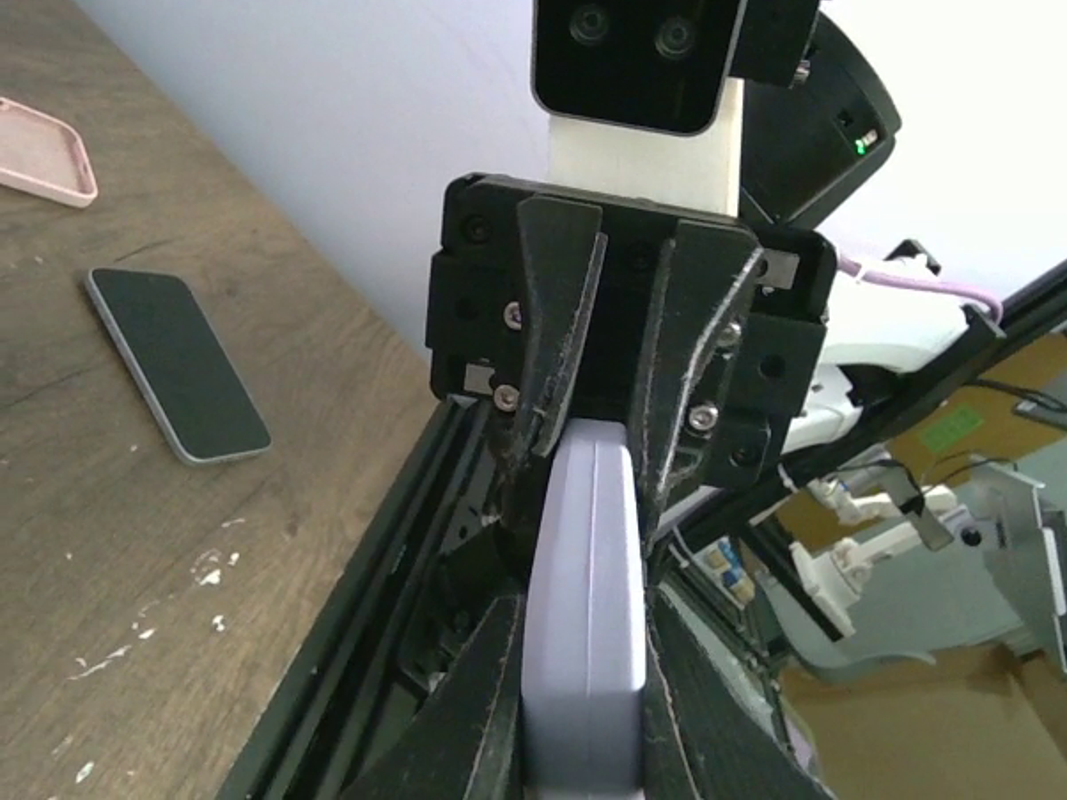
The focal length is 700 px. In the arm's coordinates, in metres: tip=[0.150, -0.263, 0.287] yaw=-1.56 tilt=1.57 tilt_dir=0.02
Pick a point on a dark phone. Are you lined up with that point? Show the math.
Dark phone: at (167, 343)
Spot straight below the gripper: below the image
Offset right in the image ≈ -0.107 m
Offset up in the image ≈ 0.344 m
Image right, in the arm's axes = (cos(yaw), sin(yaw)) = (cos(-1.56), sin(-1.56)) = (0.011, -1.000)
Image up, in the arm's axes = (-sin(yaw), cos(yaw)) = (1.000, 0.011)
Move = offset right × image right + offset up × image up = -0.107 × (0.011, -1.000) + 0.344 × (1.000, 0.011) = (0.343, 0.111) m
Target = tip + move = (0.150, -0.263) + (0.343, 0.111) = (0.493, -0.152) m
Distance to move = √(0.343² + 0.111²) = 0.361 m
Lined up (within 0.02 m)? 0.361 ≥ 0.02, so no
